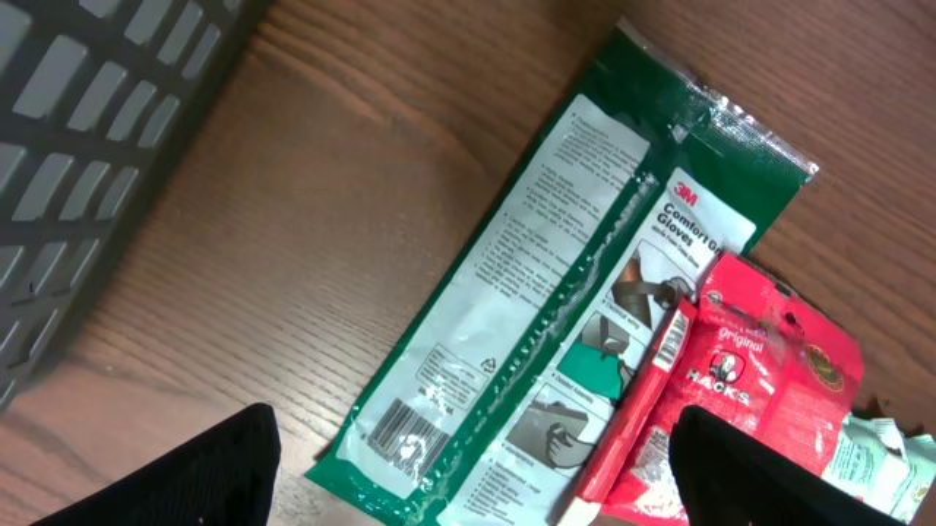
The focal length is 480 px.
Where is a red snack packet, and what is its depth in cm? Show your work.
Position in the image: (768, 367)
Opposite edges: (667, 384), (830, 459)
Apparent size = √((830 - 667)² + (459 - 384)²) = 179 px
True size ≈ 9.4 cm
Distance from the camera = focal length × true size / apparent size = 480 × 9.4 / 179 = 25.2 cm
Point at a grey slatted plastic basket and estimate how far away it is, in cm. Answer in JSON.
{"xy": [114, 65], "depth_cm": 16.0}
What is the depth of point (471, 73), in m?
0.270
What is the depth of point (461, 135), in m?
0.271
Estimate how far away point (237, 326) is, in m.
0.266
